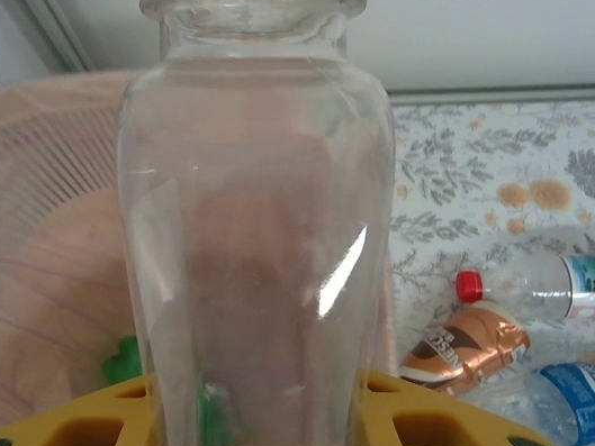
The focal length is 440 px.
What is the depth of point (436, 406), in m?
0.072
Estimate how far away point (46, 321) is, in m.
0.331
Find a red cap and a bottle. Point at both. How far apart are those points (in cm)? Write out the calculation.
Red cap: pixel (469, 281), depth ~ 43.2 cm
Bottle: pixel (543, 287), depth ~ 41.2 cm
Offset across the image ~ 6.1 cm
Depth offset = 43.2 - 41.2 = 2.0 cm
Straight-line distance = sqrt(offset across the image**2 + depth offset**2) = sqrt(6.1**2 + 2.0**2) = 6.4 cm
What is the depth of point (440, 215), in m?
0.500
